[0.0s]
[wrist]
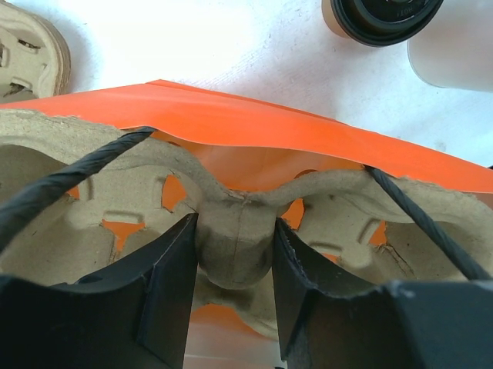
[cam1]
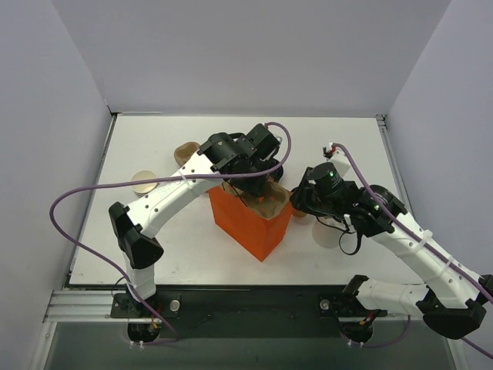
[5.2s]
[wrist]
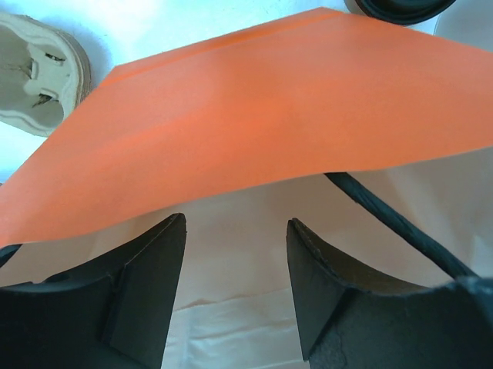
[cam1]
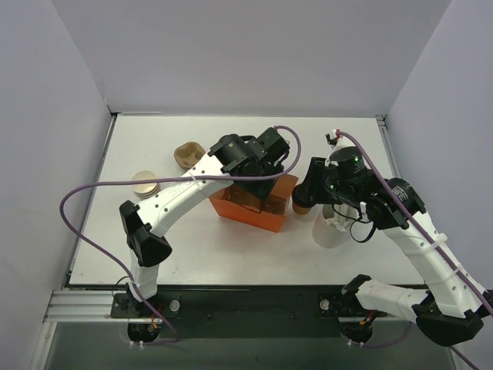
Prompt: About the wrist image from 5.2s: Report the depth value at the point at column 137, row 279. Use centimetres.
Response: 8.7 centimetres.

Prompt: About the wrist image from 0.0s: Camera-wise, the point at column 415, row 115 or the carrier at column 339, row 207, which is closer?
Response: The carrier at column 339, row 207.

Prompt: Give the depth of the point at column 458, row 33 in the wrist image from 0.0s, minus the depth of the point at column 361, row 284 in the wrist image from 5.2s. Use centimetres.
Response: 18.3 centimetres.

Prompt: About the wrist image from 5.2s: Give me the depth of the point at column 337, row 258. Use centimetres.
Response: 9.1 centimetres.

